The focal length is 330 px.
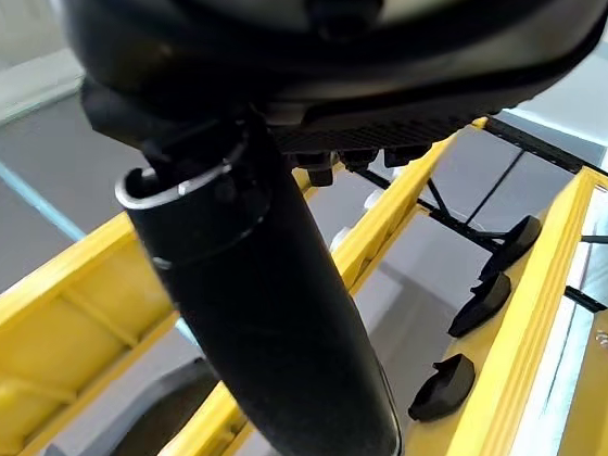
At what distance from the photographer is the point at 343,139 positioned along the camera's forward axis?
6.7 centimetres

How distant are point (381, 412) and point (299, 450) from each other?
0.065 feet

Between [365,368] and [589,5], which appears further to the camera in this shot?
[365,368]

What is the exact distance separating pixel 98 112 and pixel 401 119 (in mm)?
51

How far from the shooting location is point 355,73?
0.049m

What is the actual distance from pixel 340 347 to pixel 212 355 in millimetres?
24

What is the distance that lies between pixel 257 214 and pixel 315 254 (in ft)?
0.047

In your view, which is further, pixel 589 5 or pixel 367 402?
pixel 367 402

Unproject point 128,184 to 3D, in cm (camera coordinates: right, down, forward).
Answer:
(-3.0, -0.8, 5.8)

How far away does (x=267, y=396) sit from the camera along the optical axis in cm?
6.3

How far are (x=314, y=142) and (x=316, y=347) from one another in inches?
1.58

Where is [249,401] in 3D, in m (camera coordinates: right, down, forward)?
(-0.011, 0.034, 0.064)

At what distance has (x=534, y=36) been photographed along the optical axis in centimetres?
4.6

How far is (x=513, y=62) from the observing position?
0.160 feet

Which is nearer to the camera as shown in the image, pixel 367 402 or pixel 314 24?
pixel 314 24

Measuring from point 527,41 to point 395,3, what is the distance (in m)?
0.021

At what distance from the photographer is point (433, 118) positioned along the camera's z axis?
6.0 centimetres

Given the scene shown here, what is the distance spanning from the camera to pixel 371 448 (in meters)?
0.075

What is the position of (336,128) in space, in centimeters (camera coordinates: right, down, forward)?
(0.6, -1.9, 6.2)

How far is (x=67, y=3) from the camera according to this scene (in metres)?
0.043

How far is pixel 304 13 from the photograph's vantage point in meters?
0.042
